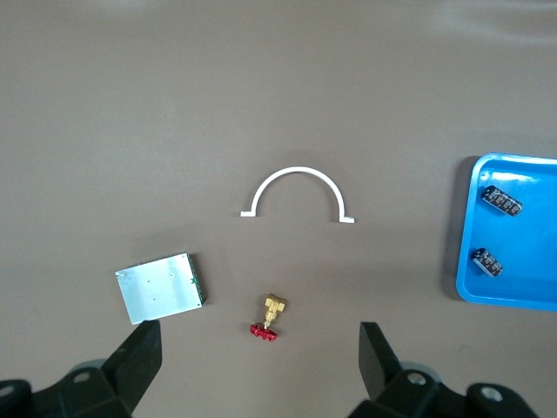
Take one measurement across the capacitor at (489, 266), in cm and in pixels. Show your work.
True span ≈ 5.5 cm
Edges: (474, 251), (498, 275)
Apparent span = √((498 - 474)² + (275 - 251)²) = 34 px
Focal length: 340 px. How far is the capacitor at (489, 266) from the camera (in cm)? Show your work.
Depth = focal length · true span / apparent span = 340 · 5.5 / 34 = 55.0 cm
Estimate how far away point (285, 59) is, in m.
0.591
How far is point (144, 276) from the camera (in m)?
0.581
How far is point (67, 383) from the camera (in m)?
0.102
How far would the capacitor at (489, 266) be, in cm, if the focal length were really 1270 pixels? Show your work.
Depth = focal length · true span / apparent span = 1270 · 5.5 / 34 = 205.4 cm
